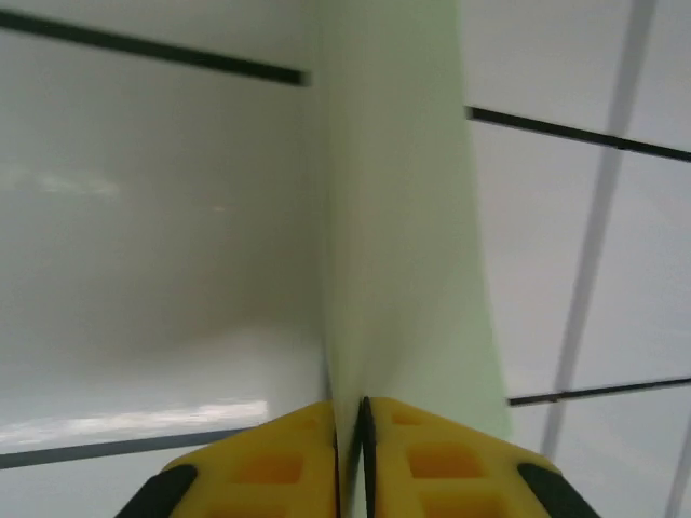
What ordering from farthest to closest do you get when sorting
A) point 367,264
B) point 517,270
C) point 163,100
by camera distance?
1. point 517,270
2. point 367,264
3. point 163,100

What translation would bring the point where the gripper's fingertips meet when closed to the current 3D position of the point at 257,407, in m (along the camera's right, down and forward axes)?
(-0.028, 0.008, 0.031)

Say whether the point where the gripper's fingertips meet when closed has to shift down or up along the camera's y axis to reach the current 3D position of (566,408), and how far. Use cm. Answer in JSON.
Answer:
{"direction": "down", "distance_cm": 2.6}

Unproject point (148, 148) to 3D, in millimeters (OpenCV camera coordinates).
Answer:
(-46, -27, 100)

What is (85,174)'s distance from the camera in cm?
9.7

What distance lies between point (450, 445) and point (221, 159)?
0.270ft

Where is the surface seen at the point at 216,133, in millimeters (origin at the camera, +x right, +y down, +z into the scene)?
(-32, -32, 105)

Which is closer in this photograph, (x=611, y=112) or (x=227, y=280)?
(x=227, y=280)

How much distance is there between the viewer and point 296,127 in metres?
0.111

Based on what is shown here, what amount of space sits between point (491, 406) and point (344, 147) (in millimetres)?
110

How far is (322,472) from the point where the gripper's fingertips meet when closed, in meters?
0.032

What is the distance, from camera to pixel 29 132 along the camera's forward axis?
9.1 cm

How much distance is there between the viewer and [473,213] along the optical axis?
13.8 cm

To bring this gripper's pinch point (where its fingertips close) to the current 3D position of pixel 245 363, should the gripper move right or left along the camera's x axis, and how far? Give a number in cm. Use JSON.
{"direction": "left", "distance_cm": 3.0}

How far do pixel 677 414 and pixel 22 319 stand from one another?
26.9cm

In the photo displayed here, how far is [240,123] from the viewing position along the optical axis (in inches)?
4.18

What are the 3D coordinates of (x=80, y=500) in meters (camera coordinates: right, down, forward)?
(-0.070, 0.063, 0.112)

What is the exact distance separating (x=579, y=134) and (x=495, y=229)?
4.6 centimetres

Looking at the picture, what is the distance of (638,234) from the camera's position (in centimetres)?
16.9

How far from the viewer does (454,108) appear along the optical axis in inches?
4.99

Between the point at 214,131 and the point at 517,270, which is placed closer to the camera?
the point at 214,131

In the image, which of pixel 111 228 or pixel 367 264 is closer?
pixel 111 228

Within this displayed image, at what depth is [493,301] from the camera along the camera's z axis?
0.488ft

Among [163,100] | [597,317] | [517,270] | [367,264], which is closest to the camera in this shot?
[163,100]

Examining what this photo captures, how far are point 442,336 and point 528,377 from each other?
0.154 feet

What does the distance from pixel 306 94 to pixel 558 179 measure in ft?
0.307

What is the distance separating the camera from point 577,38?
0.138m
